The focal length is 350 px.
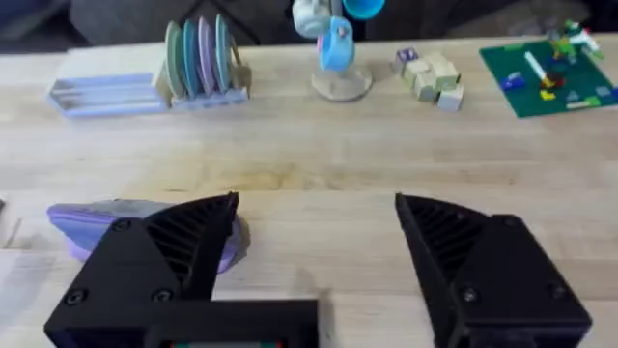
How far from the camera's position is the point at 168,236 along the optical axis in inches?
5.40

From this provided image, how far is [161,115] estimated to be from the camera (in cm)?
58.9

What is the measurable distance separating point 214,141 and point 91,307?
1.513 feet

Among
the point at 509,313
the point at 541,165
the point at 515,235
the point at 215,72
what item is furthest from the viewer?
the point at 215,72

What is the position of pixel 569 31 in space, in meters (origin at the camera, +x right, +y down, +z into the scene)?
(0.407, -0.219, 0.561)

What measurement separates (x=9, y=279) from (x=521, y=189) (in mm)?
669

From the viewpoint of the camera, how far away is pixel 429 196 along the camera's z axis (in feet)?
1.527

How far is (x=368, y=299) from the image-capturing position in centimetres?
40.1

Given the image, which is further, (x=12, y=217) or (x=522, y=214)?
(x=12, y=217)

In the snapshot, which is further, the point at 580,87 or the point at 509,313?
the point at 580,87

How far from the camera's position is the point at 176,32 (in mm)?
525

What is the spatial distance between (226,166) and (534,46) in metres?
0.552

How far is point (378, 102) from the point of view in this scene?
0.565 meters

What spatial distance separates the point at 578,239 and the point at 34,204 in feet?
2.380

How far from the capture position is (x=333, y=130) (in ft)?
1.776

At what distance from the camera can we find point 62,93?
58.1 centimetres

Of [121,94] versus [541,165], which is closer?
[541,165]

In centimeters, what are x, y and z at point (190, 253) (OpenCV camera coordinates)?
(-4.6, 3.2, 13.2)

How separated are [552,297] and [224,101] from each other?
0.556m

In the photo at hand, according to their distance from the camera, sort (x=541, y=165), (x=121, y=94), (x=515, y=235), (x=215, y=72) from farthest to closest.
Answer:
(x=121, y=94) → (x=215, y=72) → (x=541, y=165) → (x=515, y=235)

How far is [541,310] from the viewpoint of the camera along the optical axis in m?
0.099

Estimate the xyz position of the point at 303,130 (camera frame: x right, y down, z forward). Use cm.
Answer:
(-1.5, -6.0, 54.6)

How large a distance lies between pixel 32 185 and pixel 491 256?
2.073ft
